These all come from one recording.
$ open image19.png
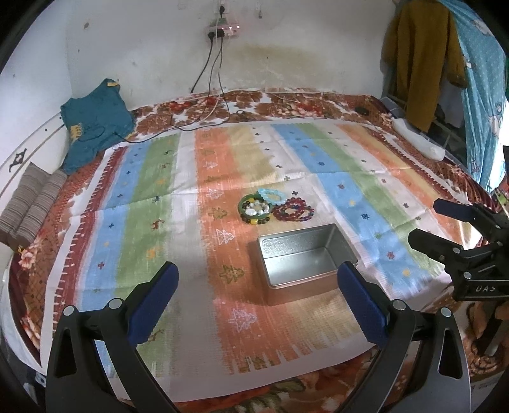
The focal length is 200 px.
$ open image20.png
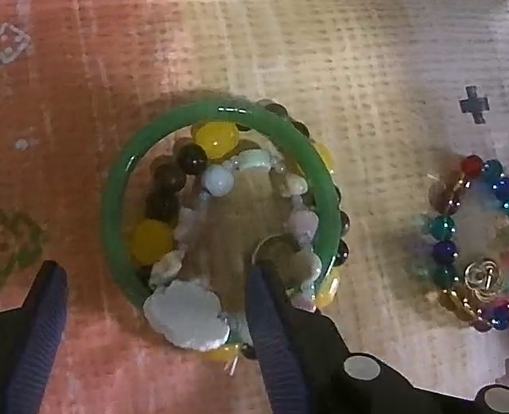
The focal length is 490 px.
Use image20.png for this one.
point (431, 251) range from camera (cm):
17.5
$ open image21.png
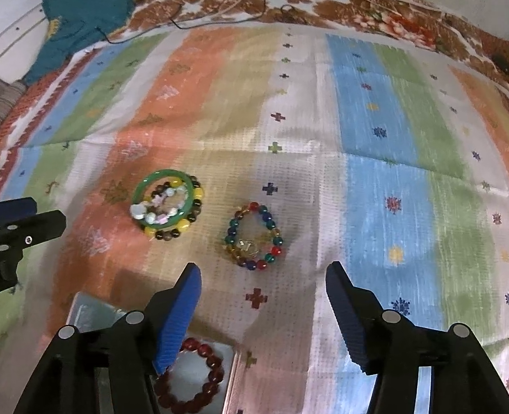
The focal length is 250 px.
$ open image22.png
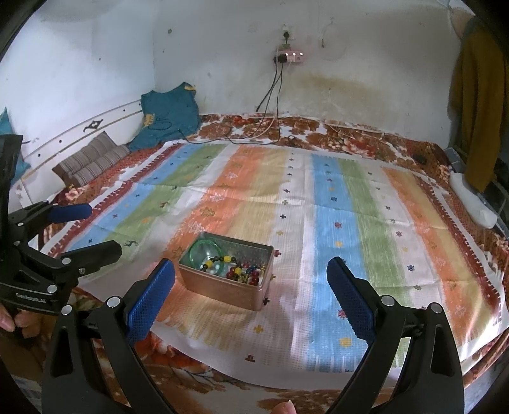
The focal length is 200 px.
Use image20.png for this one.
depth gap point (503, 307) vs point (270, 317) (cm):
7.3
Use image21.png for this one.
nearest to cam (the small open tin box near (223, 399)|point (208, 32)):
small open tin box near (223, 399)
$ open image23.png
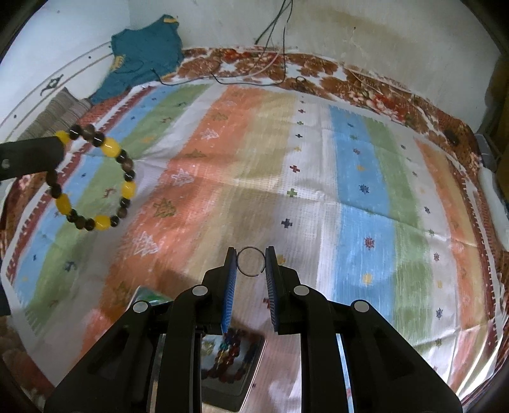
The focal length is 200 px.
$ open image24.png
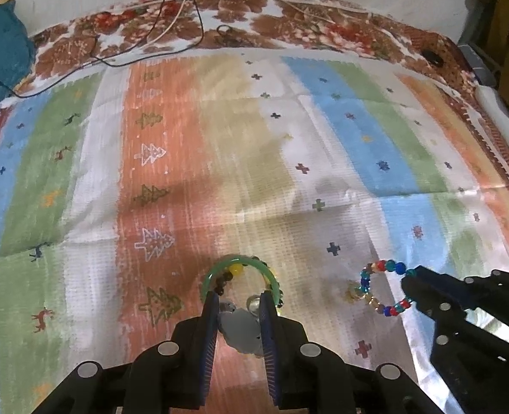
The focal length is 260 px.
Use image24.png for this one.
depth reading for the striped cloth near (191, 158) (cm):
32.9
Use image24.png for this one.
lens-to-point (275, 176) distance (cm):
32.6
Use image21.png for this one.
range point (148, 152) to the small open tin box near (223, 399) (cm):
29.8
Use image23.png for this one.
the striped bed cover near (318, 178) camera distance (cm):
33.9
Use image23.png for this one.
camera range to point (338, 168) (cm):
35.8
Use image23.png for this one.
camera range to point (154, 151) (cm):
36.1
